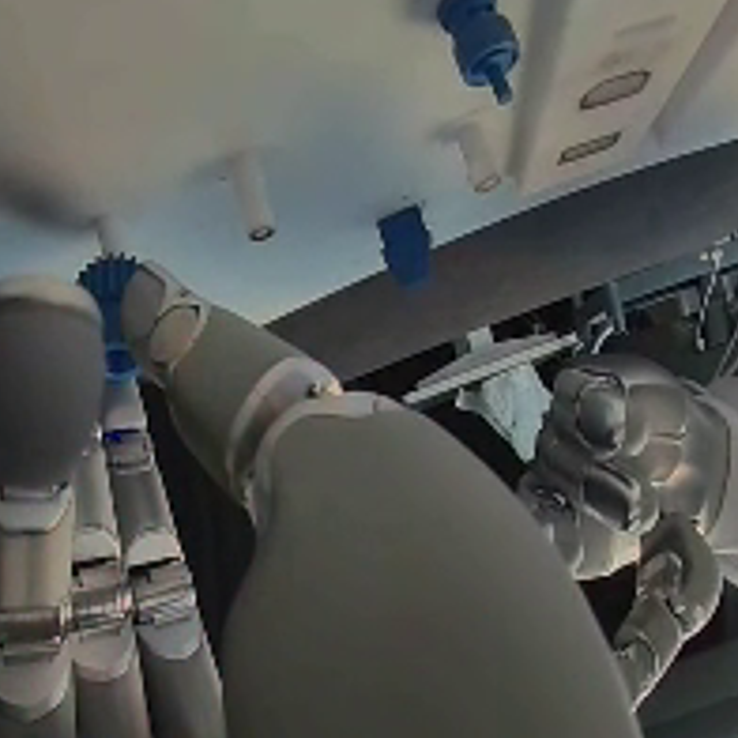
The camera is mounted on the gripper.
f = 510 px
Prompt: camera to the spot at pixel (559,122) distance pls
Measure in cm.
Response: It's about 15.8 cm away.

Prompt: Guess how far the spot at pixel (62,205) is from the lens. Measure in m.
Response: Close to 0.111 m.

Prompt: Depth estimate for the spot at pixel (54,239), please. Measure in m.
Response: The spot at pixel (54,239) sits about 0.121 m away.

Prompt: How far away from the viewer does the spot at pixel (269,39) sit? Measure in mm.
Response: Estimated at 98 mm.

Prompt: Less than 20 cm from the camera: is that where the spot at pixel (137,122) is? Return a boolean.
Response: true

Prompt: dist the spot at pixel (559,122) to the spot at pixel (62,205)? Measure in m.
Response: Somewhere around 0.147 m.

